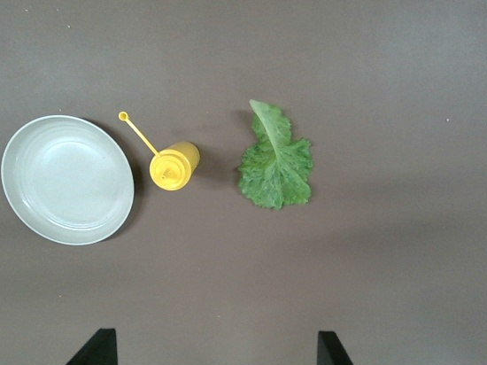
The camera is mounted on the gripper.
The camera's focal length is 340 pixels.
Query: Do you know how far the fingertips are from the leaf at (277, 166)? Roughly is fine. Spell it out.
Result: Thirty-seven centimetres.
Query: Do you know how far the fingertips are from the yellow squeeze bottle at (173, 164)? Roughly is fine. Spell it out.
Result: Twenty-six centimetres.
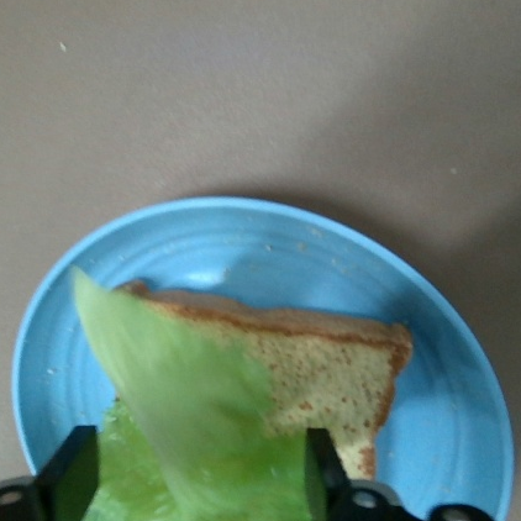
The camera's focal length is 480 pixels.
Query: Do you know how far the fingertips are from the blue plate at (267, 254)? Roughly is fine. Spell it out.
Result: Seven centimetres.
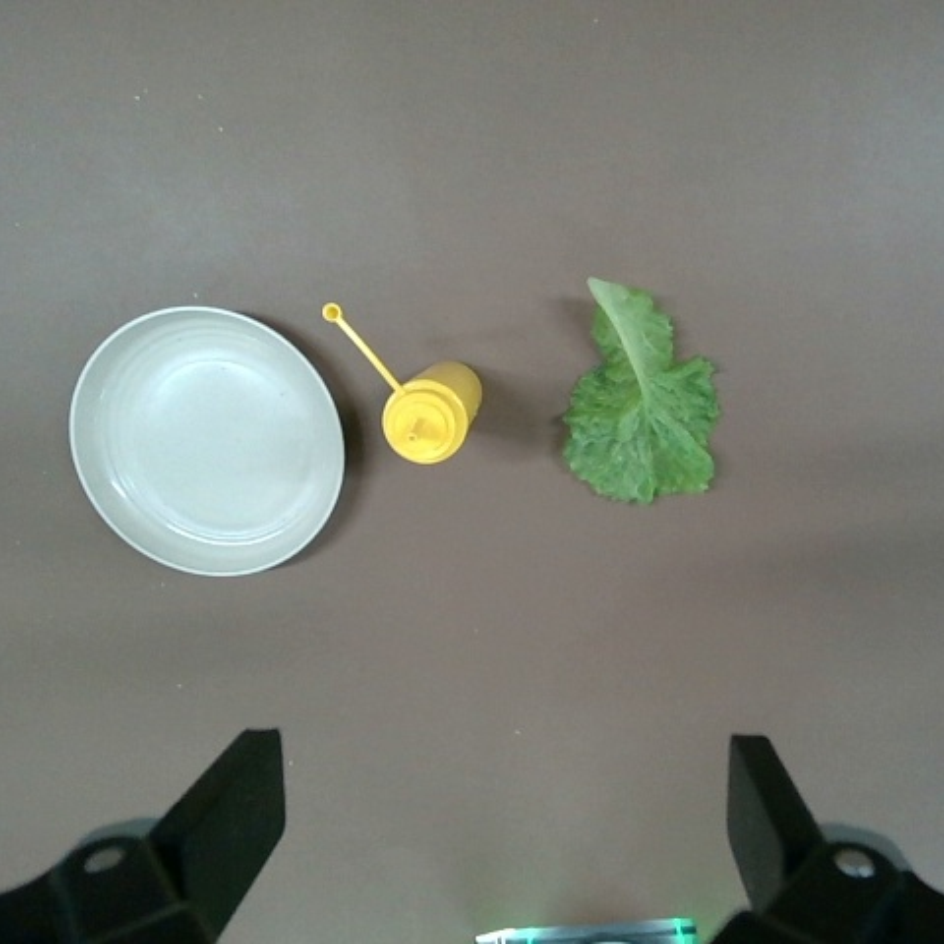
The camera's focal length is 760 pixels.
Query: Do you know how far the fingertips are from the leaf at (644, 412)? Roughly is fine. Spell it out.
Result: Forty centimetres.
